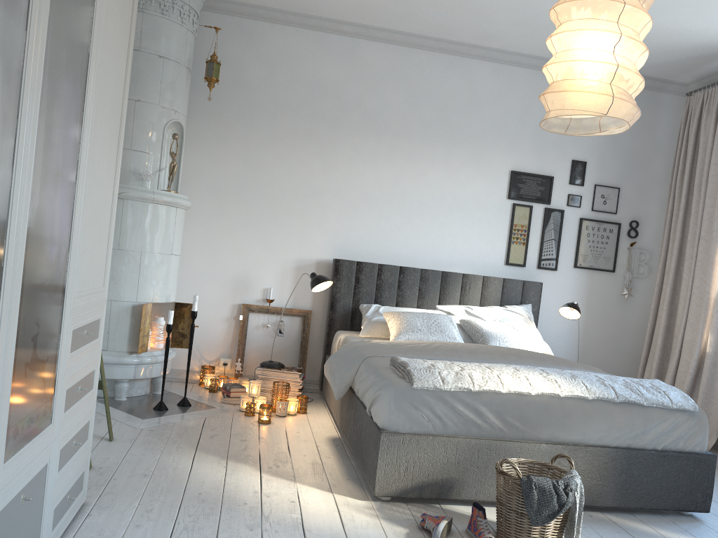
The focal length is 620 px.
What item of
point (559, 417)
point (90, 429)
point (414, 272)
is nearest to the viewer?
point (90, 429)

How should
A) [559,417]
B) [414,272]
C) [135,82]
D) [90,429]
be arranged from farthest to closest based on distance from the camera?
[414,272] → [135,82] → [559,417] → [90,429]

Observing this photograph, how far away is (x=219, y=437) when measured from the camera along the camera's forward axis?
3.39 meters

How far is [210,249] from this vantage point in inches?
183

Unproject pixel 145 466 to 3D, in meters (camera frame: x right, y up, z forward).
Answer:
(-0.97, -0.85, 2.83)

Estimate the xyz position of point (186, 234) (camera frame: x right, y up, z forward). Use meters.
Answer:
(-1.28, 0.34, 4.63)

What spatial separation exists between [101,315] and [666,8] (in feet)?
12.2

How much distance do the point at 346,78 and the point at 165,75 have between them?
1430 millimetres

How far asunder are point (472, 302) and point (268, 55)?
2.44 m

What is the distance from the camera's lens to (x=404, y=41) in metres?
4.78

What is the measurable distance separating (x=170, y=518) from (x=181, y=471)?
19.8 inches

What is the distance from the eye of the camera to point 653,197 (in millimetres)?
5246

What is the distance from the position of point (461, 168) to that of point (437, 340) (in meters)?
1.60

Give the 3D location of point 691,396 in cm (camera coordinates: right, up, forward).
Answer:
(239, -84, 447)

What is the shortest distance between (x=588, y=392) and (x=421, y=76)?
297cm

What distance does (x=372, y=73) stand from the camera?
4.80 metres

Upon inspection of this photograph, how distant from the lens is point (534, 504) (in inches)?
89.9

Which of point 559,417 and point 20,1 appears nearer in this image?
point 20,1

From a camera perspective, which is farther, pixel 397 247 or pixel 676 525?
pixel 397 247

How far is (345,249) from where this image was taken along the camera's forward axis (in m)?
4.83

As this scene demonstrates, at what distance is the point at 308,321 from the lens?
4763 millimetres

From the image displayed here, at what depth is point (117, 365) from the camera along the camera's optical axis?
3.84 meters

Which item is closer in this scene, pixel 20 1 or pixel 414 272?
pixel 20 1
